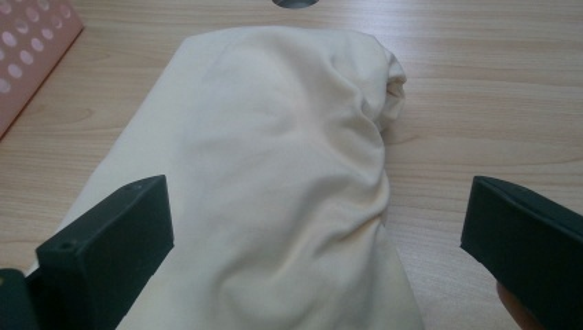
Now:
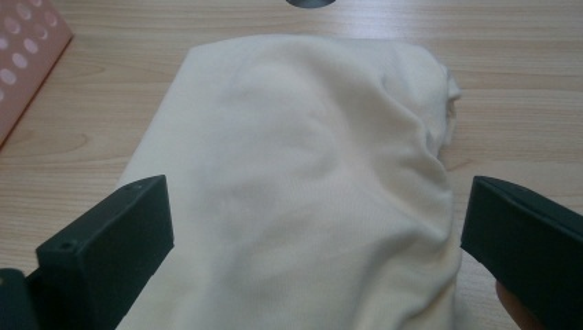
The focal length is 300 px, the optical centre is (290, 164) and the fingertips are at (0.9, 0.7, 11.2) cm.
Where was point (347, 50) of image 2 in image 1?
[308, 36]
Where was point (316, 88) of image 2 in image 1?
[282, 67]
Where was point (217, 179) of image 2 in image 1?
[196, 138]
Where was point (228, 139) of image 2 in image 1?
[208, 108]
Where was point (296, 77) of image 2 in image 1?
[266, 59]
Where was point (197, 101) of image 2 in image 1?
[185, 80]
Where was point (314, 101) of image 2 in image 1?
[279, 77]
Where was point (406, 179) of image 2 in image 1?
[346, 137]
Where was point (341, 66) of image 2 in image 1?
[302, 49]
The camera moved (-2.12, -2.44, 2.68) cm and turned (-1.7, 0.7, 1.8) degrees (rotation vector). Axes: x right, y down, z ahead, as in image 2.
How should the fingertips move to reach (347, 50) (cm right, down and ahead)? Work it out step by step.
Match in image 1: (308, 36)
Lens distortion: small
Without the rotation = (308, 36) rotated by (1.7, -0.7, -1.8) degrees = (300, 25)
Disparity in x = 300 - 347 = -47 px
Pixels from centre = 300 - 290 = 10 px
Depth = (focal length * move right - pixels from centre * move ahead) / disparity = (300 * (-2.12) - 10 * 2.68) / (-47) = (-636 - 26.8) / (-47) = -662.8 / (-47) = 14.1 cm
Right of the camera = (x - centre x) * depth / focal length = (347 - 290) * 14.1 / 300 = 2.7 cm
Down from the camera = (y - centre y) * depth / focal length = (50 - 164) * 14.1 / 300 = -5.4 cm
Offset = (right, down, depth) - fingertips = (2.7, -5.4, 14.1) - (0.9, 0.7, 11.2) = (1.8, -6.1, 2.9) cm
Would the fingertips close on that exact spot? no
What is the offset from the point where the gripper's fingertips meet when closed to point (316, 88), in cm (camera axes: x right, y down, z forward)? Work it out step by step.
Match in image 1: (282, 67)
Lens distortion: small
Without the rotation = (282, 67) rotated by (1.7, -0.7, -1.8) degrees = (275, 57)
Disparity in x = 275 - 316 = -41 px
Pixels from centre = 275 - 290 = -15 px
Depth = (focal length * move right - pixels from centre * move ahead) / disparity = (300 * (-2.12) - (-15) * 2.68) / (-41) = (-636 - (-40.2)) / (-41) = -595.8 / (-41) = 14.5 cm
Right of the camera = (x - centre x) * depth / focal length = (316 - 290) * 14.5 / 300 = 1.3 cm
Down from the camera = (y - centre y) * depth / focal length = (88 - 164) * 14.5 / 300 = -3.7 cm
Offset = (right, down, depth) - fingertips = (1.3, -3.7, 14.5) - (0.9, 0.7, 11.2) = (0.4, -4.4, 3.3) cm
Would the fingertips close on that exact spot? no
